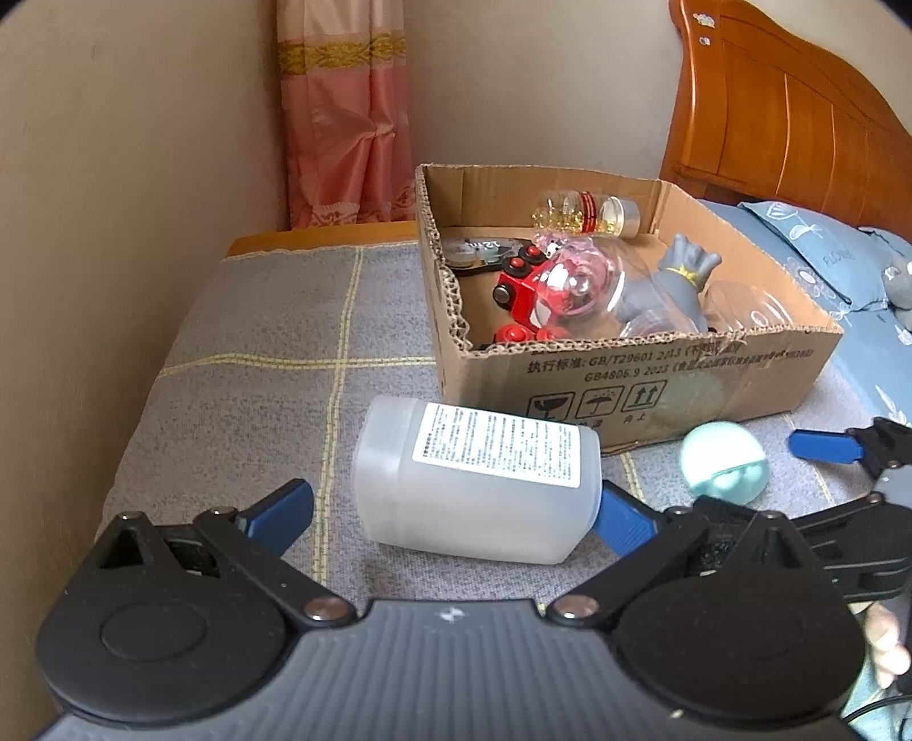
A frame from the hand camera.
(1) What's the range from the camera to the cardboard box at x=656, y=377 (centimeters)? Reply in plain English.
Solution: The camera sees the cardboard box at x=656, y=377 at a depth of 17.2 centimeters.
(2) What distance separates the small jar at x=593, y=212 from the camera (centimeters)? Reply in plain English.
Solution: The depth of the small jar at x=593, y=212 is 32.6 centimeters.
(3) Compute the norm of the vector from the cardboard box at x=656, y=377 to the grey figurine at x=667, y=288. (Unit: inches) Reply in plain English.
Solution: The 3D distance between the cardboard box at x=656, y=377 and the grey figurine at x=667, y=288 comes to 3.5 inches.
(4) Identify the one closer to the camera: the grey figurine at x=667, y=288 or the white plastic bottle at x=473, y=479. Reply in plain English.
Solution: The grey figurine at x=667, y=288 and the white plastic bottle at x=473, y=479 differ in depth, and the closer of them is the white plastic bottle.
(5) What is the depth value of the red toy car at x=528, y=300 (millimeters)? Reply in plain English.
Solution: The range from the camera to the red toy car at x=528, y=300 is 239 millimeters.
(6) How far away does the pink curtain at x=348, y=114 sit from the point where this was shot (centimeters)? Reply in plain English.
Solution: The range from the camera to the pink curtain at x=348, y=114 is 60.7 centimeters.
